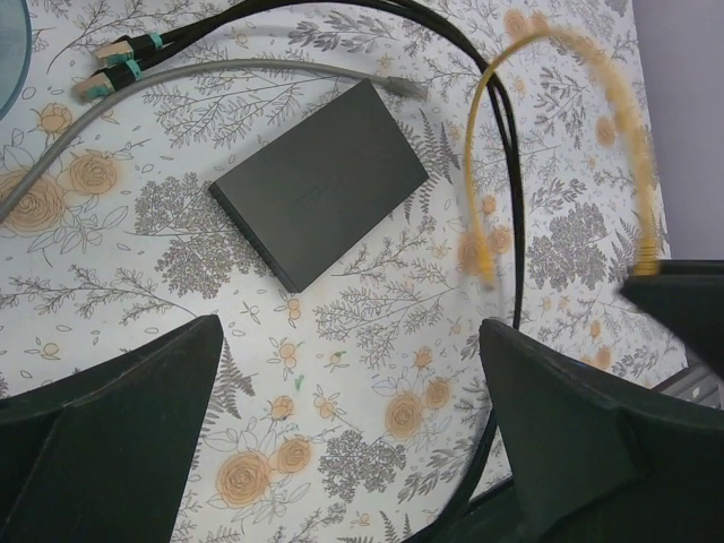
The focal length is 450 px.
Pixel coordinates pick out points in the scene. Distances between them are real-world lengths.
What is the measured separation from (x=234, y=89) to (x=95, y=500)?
0.318 metres

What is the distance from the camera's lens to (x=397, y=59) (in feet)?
1.343

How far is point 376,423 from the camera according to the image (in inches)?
15.14

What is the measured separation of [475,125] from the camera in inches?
17.81

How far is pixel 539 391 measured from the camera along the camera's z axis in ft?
0.337

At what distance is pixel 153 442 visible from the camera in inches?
3.98

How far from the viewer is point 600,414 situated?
0.253 ft

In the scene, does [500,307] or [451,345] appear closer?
[451,345]

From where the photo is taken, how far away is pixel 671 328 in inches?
9.25

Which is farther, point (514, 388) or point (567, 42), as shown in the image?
point (567, 42)

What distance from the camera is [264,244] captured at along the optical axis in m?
0.317

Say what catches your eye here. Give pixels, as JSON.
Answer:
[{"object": "grey cable", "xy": [226, 66]}]

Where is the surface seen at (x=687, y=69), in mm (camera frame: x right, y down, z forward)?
(455, -280, 597)

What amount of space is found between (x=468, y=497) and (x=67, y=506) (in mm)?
425

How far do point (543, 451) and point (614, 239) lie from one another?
0.551 meters

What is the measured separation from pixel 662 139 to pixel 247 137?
0.612m

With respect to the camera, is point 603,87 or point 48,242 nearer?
point 48,242

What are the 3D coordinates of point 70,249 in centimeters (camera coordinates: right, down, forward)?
(-18.1, -1.7, 28.1)
